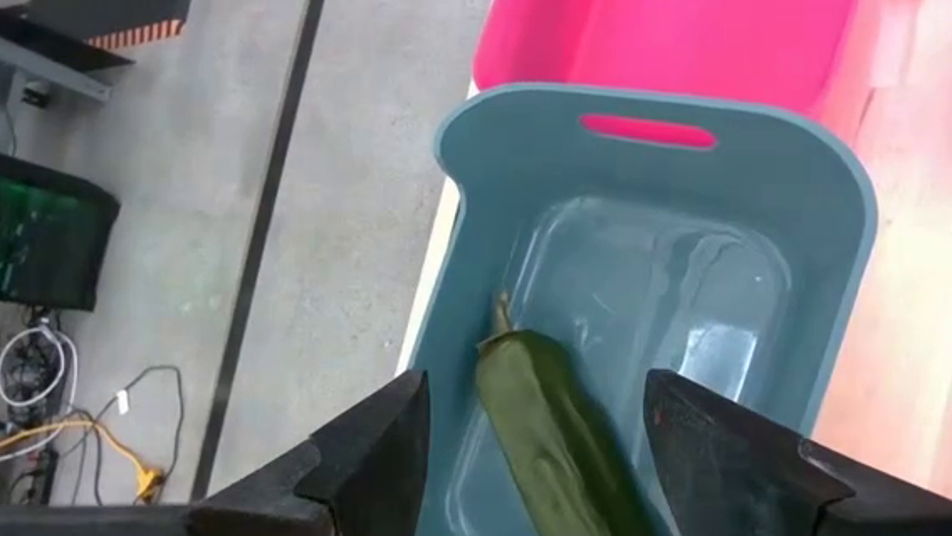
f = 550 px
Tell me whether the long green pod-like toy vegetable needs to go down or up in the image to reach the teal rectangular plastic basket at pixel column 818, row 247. up
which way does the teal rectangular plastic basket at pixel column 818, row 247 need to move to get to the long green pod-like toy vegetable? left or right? left
